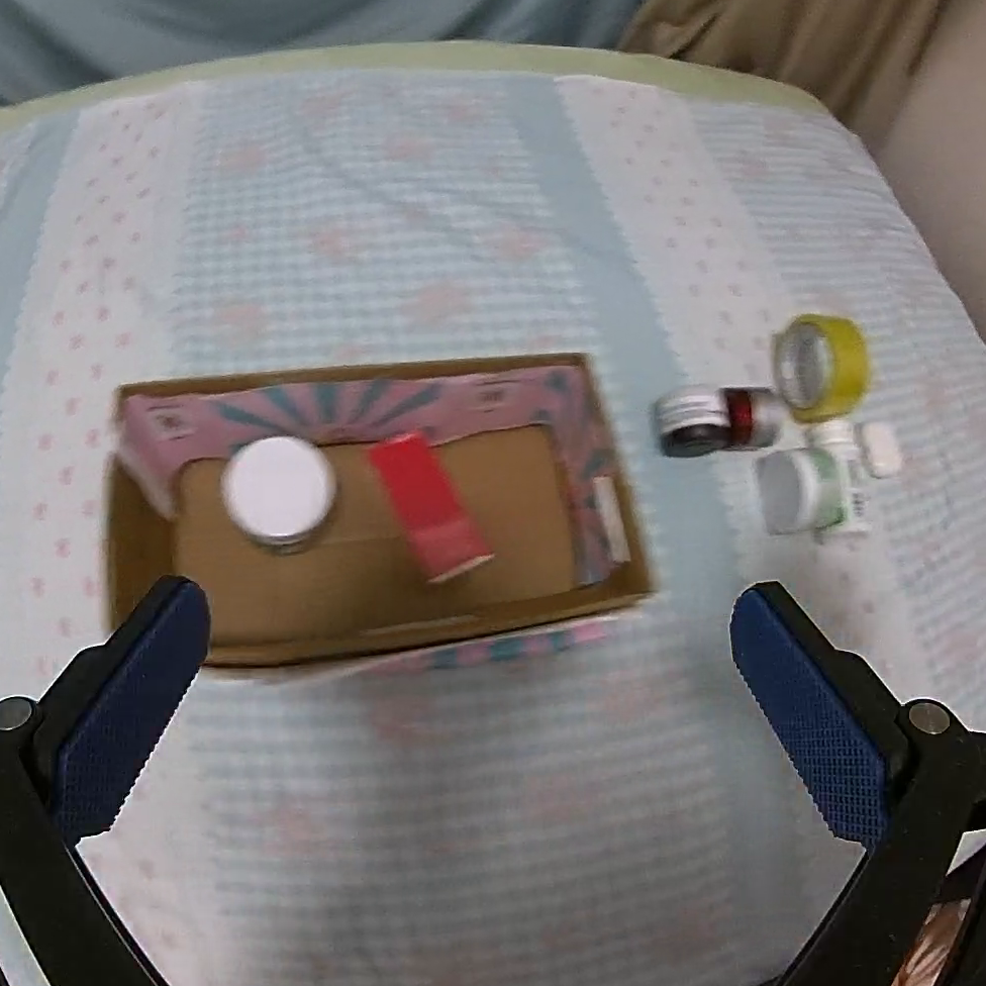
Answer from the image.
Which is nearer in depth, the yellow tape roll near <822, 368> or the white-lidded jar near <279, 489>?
the white-lidded jar

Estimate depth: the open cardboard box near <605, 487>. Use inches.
about 15.5 in

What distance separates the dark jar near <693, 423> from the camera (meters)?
about 0.480 m

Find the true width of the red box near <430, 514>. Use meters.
about 0.047 m

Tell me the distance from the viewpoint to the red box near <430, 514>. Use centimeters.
about 41.8 cm

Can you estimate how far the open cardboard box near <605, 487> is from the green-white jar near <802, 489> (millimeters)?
about 196 mm

